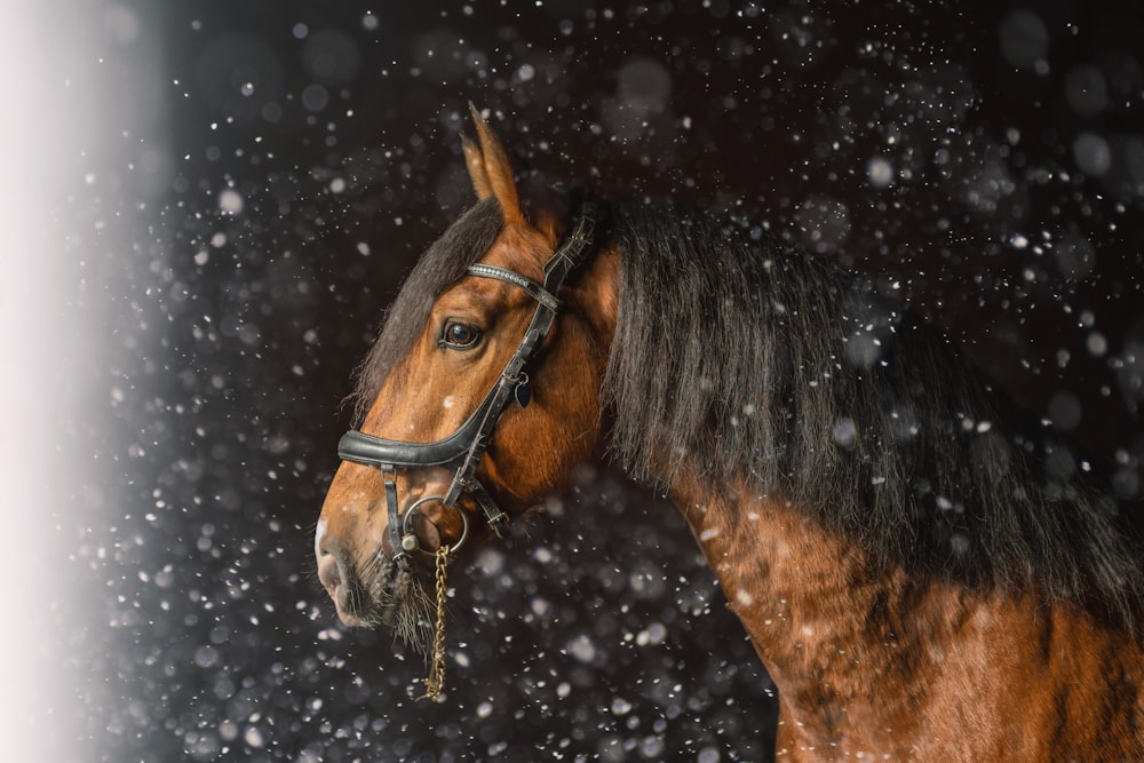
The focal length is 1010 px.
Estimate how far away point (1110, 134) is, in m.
1.754
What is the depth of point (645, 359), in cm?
119.6
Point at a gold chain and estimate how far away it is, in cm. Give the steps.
Pixel: (439, 633)
Edges: (434, 699), (444, 546)
Apparent size = sqrt((444 - 434)**2 + (699 - 546)**2) = 153 px
Physical size ~ 20.0 cm
Distance = focal length * physical size / apparent size = 1010 * 20.0 / 153 = 132.0 cm
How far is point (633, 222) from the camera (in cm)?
126.3
